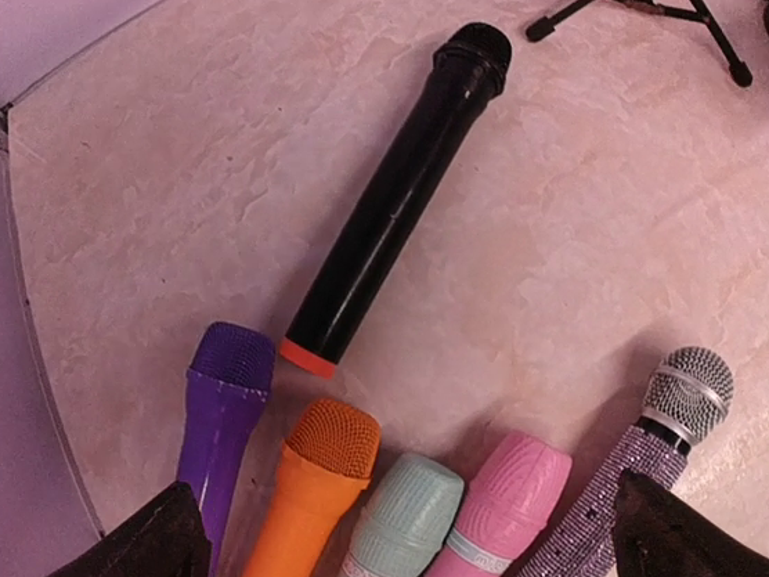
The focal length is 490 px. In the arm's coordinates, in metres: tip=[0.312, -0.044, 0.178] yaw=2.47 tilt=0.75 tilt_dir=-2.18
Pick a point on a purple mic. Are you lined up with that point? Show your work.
Purple mic: pixel (233, 364)
Where the gripper would land if lowered straight down: (425, 454)
Gap right in the image: about -0.096 m
Gap up in the image: about 0.045 m
Image right, in the arm's axes = (cos(yaw), sin(yaw)) = (cos(2.47), sin(2.47)) = (-0.783, 0.622)
Image up, in the arm's axes = (-sin(yaw), cos(yaw)) = (-0.622, -0.783)
Move = gap right * image right + gap up * image up = -0.096 * (-0.783, 0.622) + 0.045 * (-0.622, -0.783) = (0.047, -0.095) m
Target = tip + move = (0.312, -0.044) + (0.047, -0.095) = (0.359, -0.139) m
Distance to move = sqrt(0.047^2 + (-0.095)^2) = 0.106 m
Lined up (within 0.02 m)? 0.106 >= 0.02, so no
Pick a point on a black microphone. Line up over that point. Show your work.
Black microphone: pixel (466, 78)
Where the gripper would land if lowered straight down: (425, 454)
Gap right in the image: about 0.031 m
Gap up in the image: about 0.211 m
Image right, in the arm's axes = (cos(yaw), sin(yaw)) = (cos(2.47), sin(2.47)) = (-0.783, 0.622)
Image up, in the arm's axes = (-sin(yaw), cos(yaw)) = (-0.622, -0.783)
Move = gap right * image right + gap up * image up = 0.031 * (-0.783, 0.622) + 0.211 * (-0.622, -0.783) = (-0.156, -0.146) m
Target = tip + move = (0.312, -0.044) + (-0.156, -0.146) = (0.156, -0.190) m
Distance to move = sqrt((-0.156)^2 + (-0.146)^2) = 0.214 m
Already lined up (within 0.02 m)? 0.214 >= 0.02, so no
